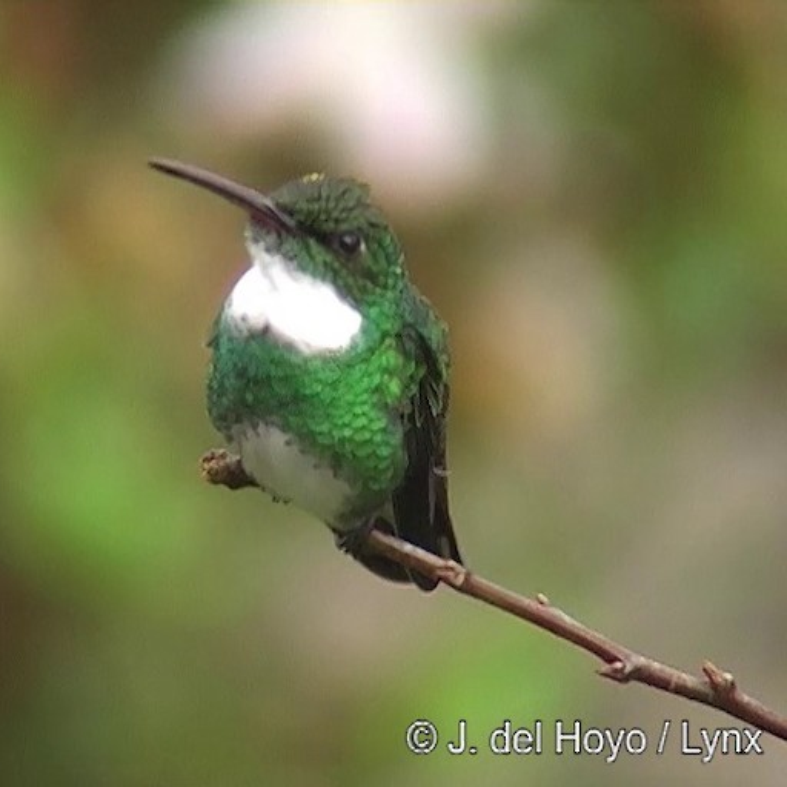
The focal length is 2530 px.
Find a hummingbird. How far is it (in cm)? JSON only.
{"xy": [334, 368], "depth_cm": 36.1}
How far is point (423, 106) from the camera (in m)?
0.458
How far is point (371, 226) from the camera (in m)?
0.345
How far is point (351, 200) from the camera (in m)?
0.340
